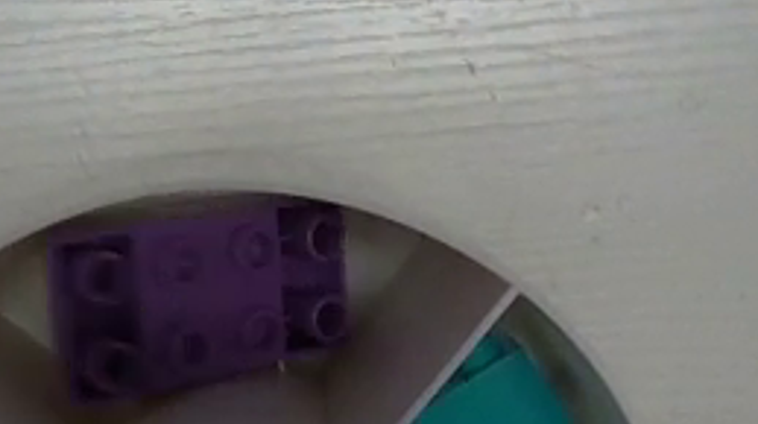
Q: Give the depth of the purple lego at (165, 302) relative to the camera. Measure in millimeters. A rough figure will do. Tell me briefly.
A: Its depth is about 225 mm.
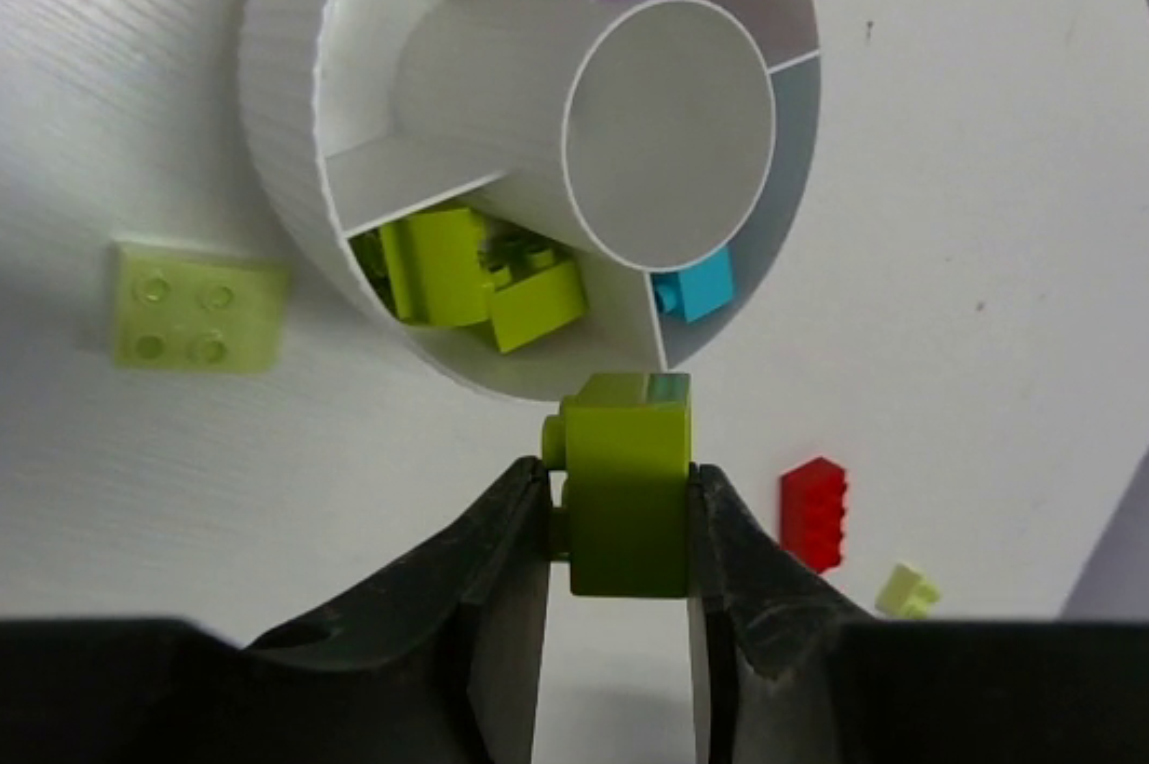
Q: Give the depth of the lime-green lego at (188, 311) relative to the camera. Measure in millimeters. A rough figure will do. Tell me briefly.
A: Its depth is about 235 mm.
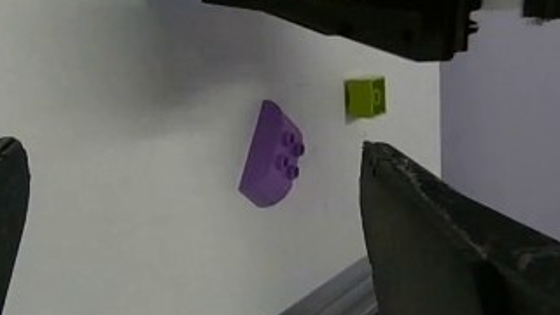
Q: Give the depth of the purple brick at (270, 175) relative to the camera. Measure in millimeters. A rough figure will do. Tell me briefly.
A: Its depth is about 427 mm.
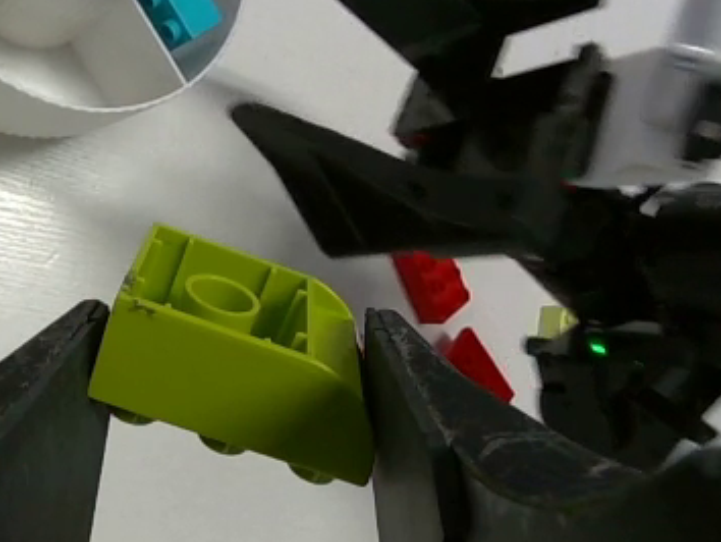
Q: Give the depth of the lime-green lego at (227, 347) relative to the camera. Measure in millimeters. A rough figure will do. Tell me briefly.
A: Its depth is about 117 mm.
